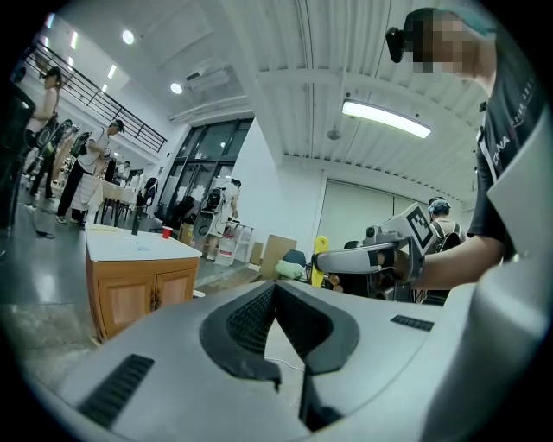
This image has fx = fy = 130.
Query: Identify whichever of the surface at x=282, y=166 and the surface at x=241, y=232 lies farther from the camera. Tell me briefly.
Result: That's the surface at x=282, y=166.
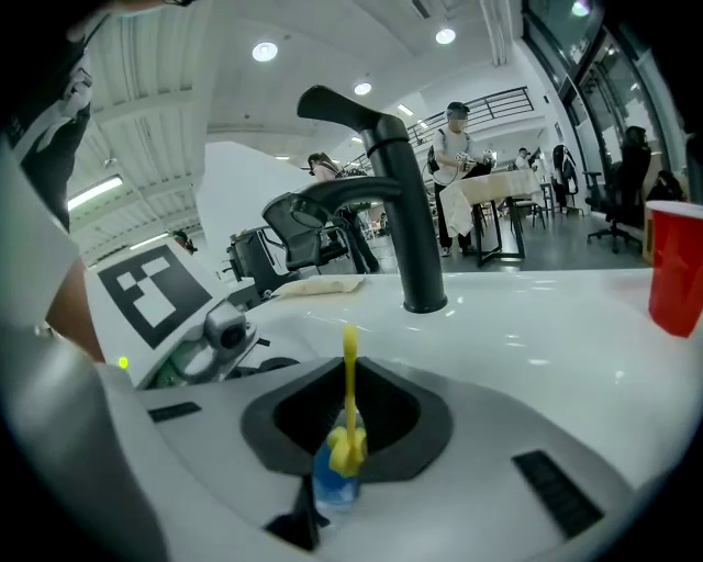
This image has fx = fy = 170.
Query: Identify whichever of the surface at x=277, y=164 and the surface at x=267, y=240 lies farther from the camera. Tell me briefly.
Result: That's the surface at x=277, y=164.
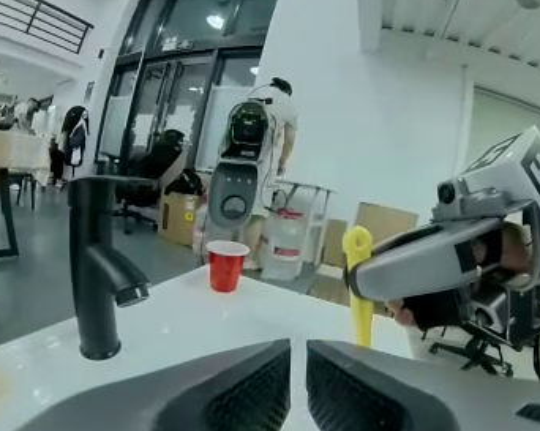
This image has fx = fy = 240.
Query: Identify whichever of the surface at x=435, y=261 and the surface at x=318, y=100 lies farther from the camera. Tell me briefly.
Result: That's the surface at x=318, y=100.
